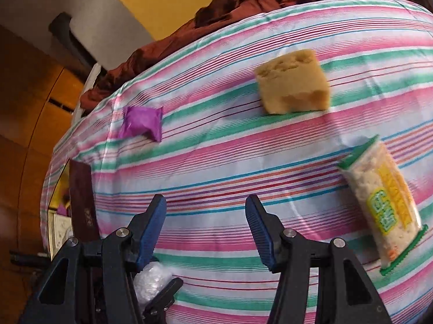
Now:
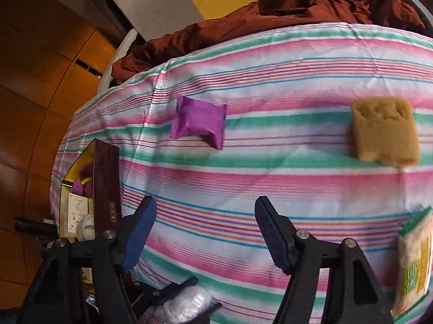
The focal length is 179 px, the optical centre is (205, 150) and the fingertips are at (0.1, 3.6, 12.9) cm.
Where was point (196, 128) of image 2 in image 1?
[136, 127]
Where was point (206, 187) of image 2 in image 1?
[153, 174]
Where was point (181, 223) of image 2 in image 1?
[138, 210]
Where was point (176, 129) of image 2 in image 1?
[123, 132]
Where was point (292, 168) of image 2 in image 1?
[214, 139]
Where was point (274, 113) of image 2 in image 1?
[197, 102]
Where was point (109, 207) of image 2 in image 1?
[85, 214]
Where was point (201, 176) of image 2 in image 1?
[148, 166]
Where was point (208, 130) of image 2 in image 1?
[146, 127]
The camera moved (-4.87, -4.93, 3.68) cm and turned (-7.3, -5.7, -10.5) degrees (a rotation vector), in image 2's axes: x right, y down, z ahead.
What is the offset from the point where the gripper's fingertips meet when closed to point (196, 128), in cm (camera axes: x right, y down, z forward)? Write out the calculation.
Match in image 1: (136, 127)
Lens distortion: too large to triangulate
Depth by eye ≈ 18.4 cm
Right of the camera = (x − centre x) × depth ÷ focal length = (196 − 205) × 18.4 ÷ 179 = -0.9 cm
Down from the camera = (y − centre y) × depth ÷ focal length = (128 − 150) × 18.4 ÷ 179 = -2.3 cm
Offset = (right, down, depth) − fingertips = (-0.9, -2.3, 18.4) − (0.1, 3.6, 12.9) = (-1.0, -5.9, 5.5) cm
Between the fingers? no
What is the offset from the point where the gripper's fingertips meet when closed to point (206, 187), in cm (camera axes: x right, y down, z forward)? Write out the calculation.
Match in image 1: (153, 174)
Lens distortion: small
With the camera's turn undone = (153, 174) rotated by (7.3, 5.7, 10.5) degrees = (171, 143)
Shift in y = 143 − 187 = -44 px
Pixels from centre = 143 − 150 = -7 px
Depth = (focal length × move down − pixels from centre × move ahead) ÷ shift = (179 × (-4.93) − (-7) × 3.68) ÷ (-44) = (-882.47 − (-25.76)) ÷ (-44) = -856.71 ÷ (-44) = 19.5 cm
Right of the camera = (x − centre x) × depth ÷ focal length = (206 − 205) × 19.5 ÷ 179 = 0.1 cm
Down from the camera = (y − centre y) × depth ÷ focal length = (187 − 150) × 19.5 ÷ 179 = 4.0 cm
Offset = (right, down, depth) − fingertips = (0.1, 4.0, 19.5) − (0.1, 3.6, 12.9) = (0.0, 0.4, 6.6) cm
Between the fingers? no
